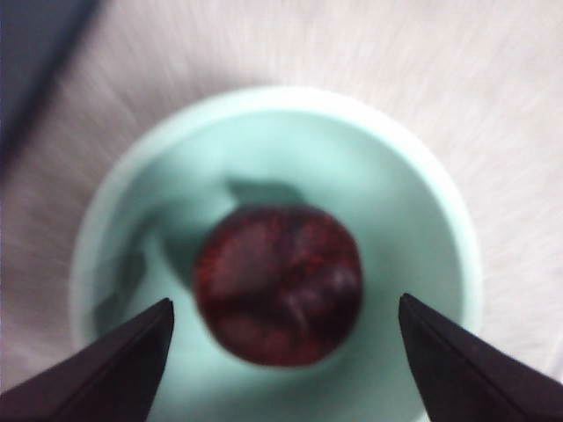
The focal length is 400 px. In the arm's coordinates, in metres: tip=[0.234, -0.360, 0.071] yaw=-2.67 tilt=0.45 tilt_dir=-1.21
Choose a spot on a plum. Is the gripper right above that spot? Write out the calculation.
Plum: at (278, 286)
Where the gripper would land: (291, 307)
Gap right in the image ≈ -0.004 m
Gap up in the image ≈ 0.007 m
Image right, in the arm's axes = (cos(yaw), sin(yaw)) = (cos(-2.67), sin(-2.67)) = (-0.891, -0.454)
Image up, in the arm's axes = (-sin(yaw), cos(yaw)) = (0.454, -0.891)
Move = gap right × image right + gap up × image up = -0.004 × (-0.891, -0.454) + 0.007 × (0.454, -0.891) = (0.007, -0.004) m
New position = tip + move = (0.234, -0.360) + (0.007, -0.004) = (0.241, -0.364) m
Length of the move = √(0.007² + (-0.004)²) = 0.008 m
Lined up (within 0.02 m)? 0.008 < 0.02, so yes
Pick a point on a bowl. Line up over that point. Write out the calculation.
Bowl: at (441, 220)
Where the gripper would land: (291, 307)
Gap right in the image ≈ 0.049 m
Gap up in the image ≈ 0.028 m
Image right, in the arm's axes = (cos(yaw), sin(yaw)) = (cos(-2.67), sin(-2.67)) = (-0.891, -0.454)
Image up, in the arm's axes = (-sin(yaw), cos(yaw)) = (0.454, -0.891)
Move = gap right × image right + gap up × image up = 0.049 × (-0.891, -0.454) + 0.028 × (0.454, -0.891) = (-0.031, -0.047) m
New position = tip + move = (0.234, -0.360) + (-0.031, -0.047) = (0.203, -0.407) m
Length of the move = √((-0.031)² + (-0.047)²) = 0.056 m
Lined up before the move (within 0.02 m)? 0.056 ≥ 0.02, so no
